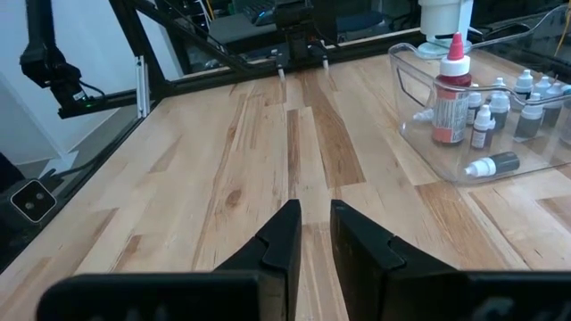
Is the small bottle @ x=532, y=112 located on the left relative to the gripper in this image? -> No
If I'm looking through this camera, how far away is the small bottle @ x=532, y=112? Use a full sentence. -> As far as I can tell, the small bottle @ x=532, y=112 is 30.5 centimetres from the camera.
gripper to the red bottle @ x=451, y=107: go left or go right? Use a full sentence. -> The lateral correction needed for the red bottle @ x=451, y=107 is to the right.
